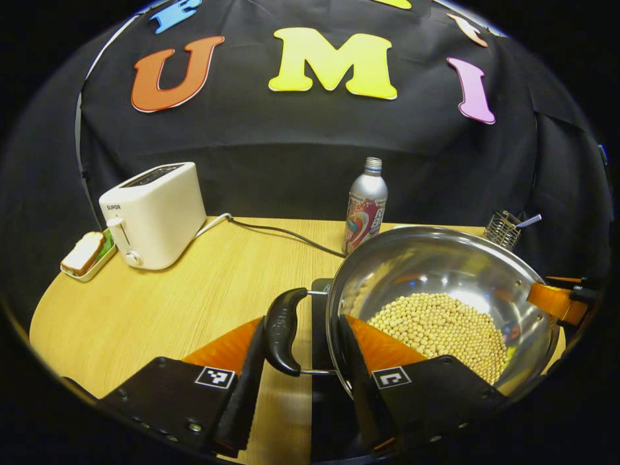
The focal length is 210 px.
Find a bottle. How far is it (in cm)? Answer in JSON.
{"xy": [368, 192], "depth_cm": 29.8}
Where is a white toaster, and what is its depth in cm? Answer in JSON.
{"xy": [154, 211], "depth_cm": 26.0}
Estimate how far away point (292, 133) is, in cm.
49.6
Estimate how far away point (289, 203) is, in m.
0.59
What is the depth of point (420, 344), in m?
0.16
